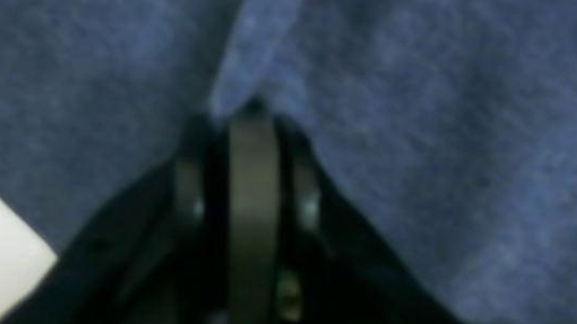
Prompt: From the camera, how far is pixel x=533, y=41?
A. 0.03 m
B. 0.06 m
C. 0.02 m
D. 0.10 m
Response: D.

Prompt: Where along the depth axis is pixel x=50, y=144, counting from the camera?
A. 0.64 m
B. 0.29 m
C. 0.13 m
D. 1.41 m
Response: C.

Prompt: what depth is pixel x=37, y=310 at
A. 0.07 m
B. 0.11 m
C. 0.03 m
D. 0.04 m
Response: A.

Prompt: How much distance separates the camera from pixel x=59, y=8?
A. 0.03 m
B. 0.12 m
C. 0.06 m
Response: B.

